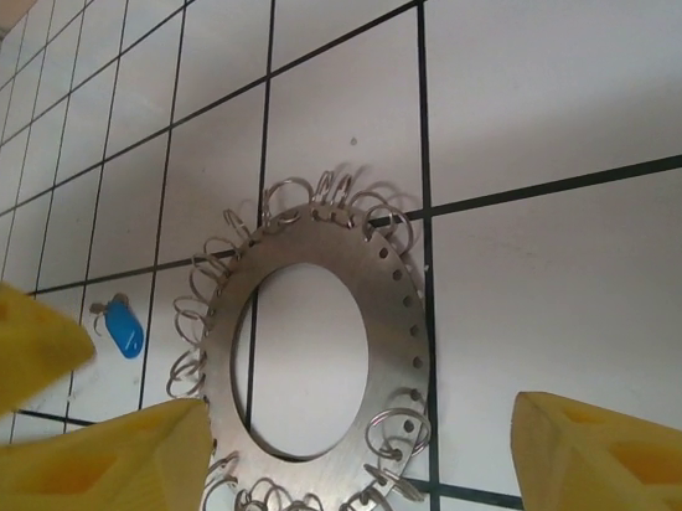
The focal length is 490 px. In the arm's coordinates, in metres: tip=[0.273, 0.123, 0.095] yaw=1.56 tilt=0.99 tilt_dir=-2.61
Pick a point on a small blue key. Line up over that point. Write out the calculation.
Small blue key: at (123, 328)
Where the gripper would land: (523, 414)
Gap right in the picture ~ -0.254 m
Gap up in the picture ~ 0.053 m
Picture right, in the arm's axes = (cos(yaw), sin(yaw)) = (cos(1.56), sin(1.56)) = (0.011, 1.000)
Picture up, in the arm's axes = (-sin(yaw), cos(yaw)) = (-1.000, 0.011)
Move = gap right * picture right + gap up * picture up = -0.254 * (0.011, 1.000) + 0.053 * (-1.000, 0.011) = (-0.056, -0.253) m
Goal = tip + move = (0.273, 0.123) + (-0.056, -0.253) = (0.217, -0.130) m
Length of the move = sqrt((-0.056)**2 + (-0.253)**2) = 0.259 m
Lined up already (within 0.02 m)? 0.259 >= 0.02, so no
